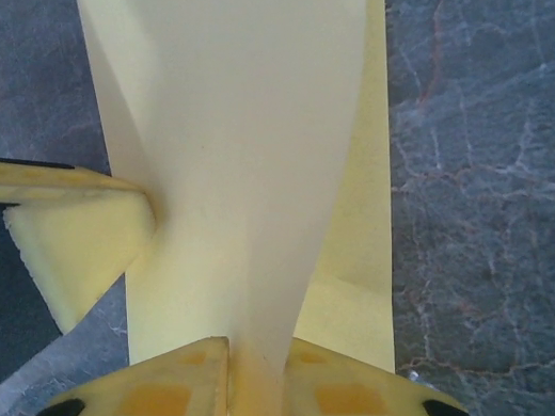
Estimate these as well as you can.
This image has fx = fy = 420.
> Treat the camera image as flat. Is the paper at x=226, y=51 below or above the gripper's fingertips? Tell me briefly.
In the camera image, the paper at x=226, y=51 is above the gripper's fingertips.
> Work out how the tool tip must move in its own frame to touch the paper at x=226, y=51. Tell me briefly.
Go 7 millimeters to the left, 60 millimeters up and 48 millimeters forward.
